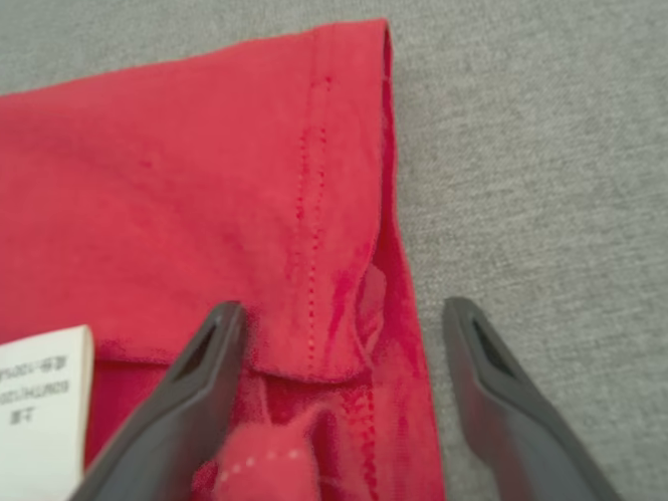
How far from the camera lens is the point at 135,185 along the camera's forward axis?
124 mm

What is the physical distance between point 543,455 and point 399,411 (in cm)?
2.7

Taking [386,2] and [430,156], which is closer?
[430,156]

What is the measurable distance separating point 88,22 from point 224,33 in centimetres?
7.0

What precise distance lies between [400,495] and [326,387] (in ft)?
0.074

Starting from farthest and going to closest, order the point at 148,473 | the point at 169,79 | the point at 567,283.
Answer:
the point at 169,79 > the point at 567,283 > the point at 148,473

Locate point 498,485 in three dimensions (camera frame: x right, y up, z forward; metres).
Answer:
(0.026, -0.036, 0.075)

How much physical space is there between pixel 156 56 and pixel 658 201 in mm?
153

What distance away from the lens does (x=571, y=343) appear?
8.8cm

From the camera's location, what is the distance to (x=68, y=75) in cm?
17.6

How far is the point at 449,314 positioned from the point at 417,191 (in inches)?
1.25

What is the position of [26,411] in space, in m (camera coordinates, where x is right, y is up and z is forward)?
(-0.056, -0.030, 0.088)

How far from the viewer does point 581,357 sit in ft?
0.284

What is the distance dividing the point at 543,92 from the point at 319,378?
8.6cm

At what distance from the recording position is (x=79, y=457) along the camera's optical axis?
0.084 m

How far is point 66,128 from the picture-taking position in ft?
0.446

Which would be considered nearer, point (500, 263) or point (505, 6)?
point (500, 263)

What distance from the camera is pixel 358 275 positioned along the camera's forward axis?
0.097m

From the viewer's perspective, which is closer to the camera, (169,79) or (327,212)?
(327,212)

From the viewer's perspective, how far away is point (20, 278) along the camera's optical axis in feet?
0.384

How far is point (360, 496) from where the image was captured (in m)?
0.080

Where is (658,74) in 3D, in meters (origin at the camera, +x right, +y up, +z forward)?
(0.075, 0.041, 0.117)

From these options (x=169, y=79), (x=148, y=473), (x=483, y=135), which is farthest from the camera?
(x=169, y=79)
